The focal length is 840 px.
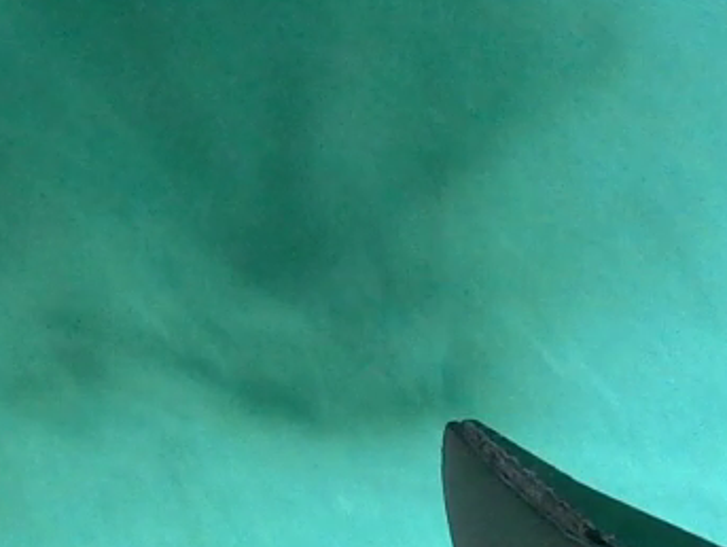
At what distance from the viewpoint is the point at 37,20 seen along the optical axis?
0.367 ft

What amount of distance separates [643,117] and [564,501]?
0.061m

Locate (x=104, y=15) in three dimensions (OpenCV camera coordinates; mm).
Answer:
(-35, -35, 113)

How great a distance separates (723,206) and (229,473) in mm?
106

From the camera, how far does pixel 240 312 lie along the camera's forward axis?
0.148 meters

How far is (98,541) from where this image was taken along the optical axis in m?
0.185

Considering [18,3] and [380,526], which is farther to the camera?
[380,526]

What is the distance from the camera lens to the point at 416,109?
0.422 feet

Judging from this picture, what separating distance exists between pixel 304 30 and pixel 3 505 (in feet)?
0.407

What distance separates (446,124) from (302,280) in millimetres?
36

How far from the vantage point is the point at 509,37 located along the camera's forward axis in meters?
0.123

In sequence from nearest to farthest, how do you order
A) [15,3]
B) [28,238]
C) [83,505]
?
1. [15,3]
2. [28,238]
3. [83,505]

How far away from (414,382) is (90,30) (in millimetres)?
88

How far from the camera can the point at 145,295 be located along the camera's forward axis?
14.3cm

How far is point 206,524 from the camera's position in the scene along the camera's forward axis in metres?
0.185

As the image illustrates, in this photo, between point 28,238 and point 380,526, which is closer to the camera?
point 28,238

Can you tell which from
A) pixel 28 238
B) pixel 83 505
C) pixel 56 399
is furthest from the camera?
pixel 83 505

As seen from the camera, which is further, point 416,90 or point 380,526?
point 380,526

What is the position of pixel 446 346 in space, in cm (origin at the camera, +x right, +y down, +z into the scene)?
(1.5, 1.4, 15.9)

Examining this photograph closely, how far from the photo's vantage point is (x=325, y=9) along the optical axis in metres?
0.117

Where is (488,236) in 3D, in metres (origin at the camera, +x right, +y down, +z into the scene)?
(0.020, -0.006, 0.144)

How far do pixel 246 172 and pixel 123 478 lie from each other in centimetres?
8.0

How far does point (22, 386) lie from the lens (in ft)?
0.502
